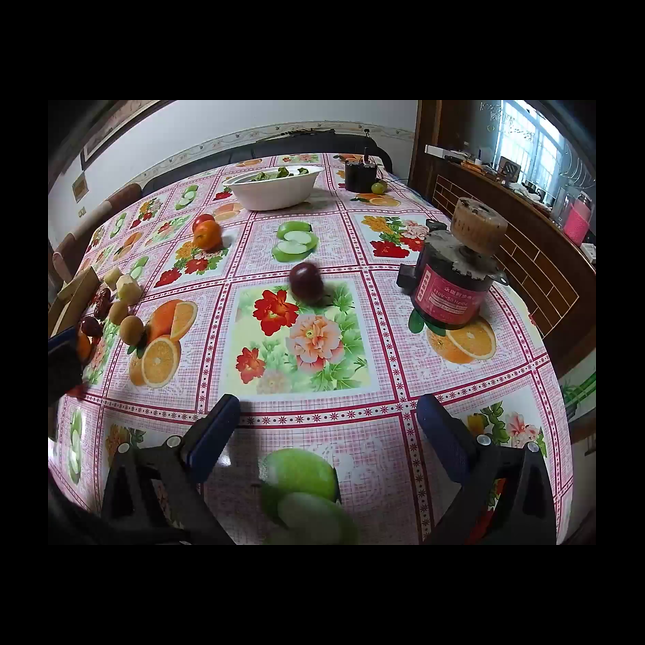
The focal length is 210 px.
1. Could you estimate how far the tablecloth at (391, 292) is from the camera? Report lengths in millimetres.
162 millimeters
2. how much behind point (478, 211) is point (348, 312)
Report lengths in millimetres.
76 millimeters
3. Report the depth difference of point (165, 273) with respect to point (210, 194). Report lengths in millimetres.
-120 millimeters
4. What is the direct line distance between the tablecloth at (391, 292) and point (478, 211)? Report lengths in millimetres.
97 millimeters
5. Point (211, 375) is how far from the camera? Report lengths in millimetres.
122 millimeters
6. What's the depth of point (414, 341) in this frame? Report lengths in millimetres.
136 millimeters
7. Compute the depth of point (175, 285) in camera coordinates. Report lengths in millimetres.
175 millimeters
